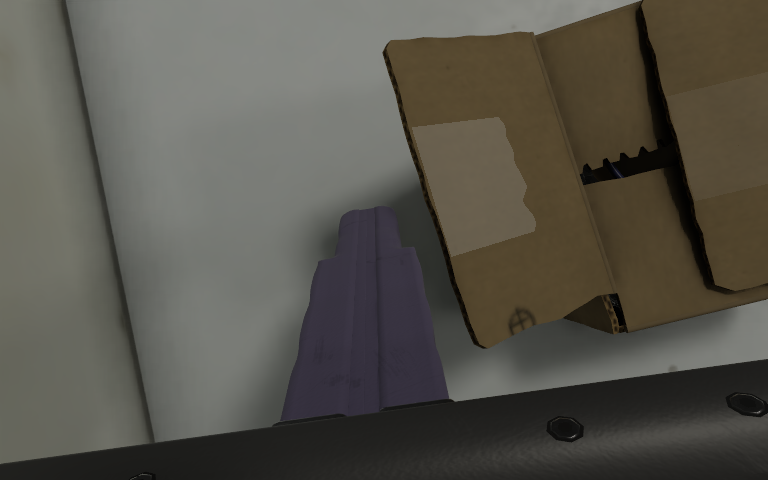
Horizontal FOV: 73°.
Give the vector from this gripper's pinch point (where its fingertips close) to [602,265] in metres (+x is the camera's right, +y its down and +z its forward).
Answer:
(0.095, 0.012, 0.005)

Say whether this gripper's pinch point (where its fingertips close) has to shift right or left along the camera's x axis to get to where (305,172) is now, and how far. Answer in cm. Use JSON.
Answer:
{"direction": "left", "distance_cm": 4.2}

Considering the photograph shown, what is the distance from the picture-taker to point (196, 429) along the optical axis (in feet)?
1.006

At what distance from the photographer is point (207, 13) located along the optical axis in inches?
12.57

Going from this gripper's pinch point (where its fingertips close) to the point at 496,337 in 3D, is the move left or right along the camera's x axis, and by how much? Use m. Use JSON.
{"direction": "right", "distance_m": 0.043}

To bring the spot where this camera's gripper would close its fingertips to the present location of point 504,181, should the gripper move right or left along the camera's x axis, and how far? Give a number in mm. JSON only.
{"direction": "right", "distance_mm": 50}

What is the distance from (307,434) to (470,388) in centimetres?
24.2

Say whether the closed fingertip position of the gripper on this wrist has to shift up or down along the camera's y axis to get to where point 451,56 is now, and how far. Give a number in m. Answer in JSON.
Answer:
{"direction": "up", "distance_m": 0.067}

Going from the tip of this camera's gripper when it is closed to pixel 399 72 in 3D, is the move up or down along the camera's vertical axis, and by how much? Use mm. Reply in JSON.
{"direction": "up", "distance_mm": 56}

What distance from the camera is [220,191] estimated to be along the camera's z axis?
313 mm

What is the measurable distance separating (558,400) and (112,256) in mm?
305

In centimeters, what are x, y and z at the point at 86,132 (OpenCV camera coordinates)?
(-18.1, -6.6, 31.7)

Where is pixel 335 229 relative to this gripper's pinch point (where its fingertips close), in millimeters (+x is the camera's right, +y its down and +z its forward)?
(-24, -5, 102)

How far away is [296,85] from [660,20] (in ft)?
0.640

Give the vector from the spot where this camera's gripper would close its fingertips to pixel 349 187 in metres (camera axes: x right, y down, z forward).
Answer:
(-0.016, -0.030, 0.103)

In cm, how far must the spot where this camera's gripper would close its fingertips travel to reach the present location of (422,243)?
10.3

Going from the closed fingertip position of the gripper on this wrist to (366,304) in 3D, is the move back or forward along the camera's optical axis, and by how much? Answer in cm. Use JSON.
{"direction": "back", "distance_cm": 7.6}

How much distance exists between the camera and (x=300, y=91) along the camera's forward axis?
31.5cm

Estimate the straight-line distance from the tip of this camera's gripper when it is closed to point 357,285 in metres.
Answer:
0.067

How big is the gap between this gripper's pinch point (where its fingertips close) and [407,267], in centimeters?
6.3
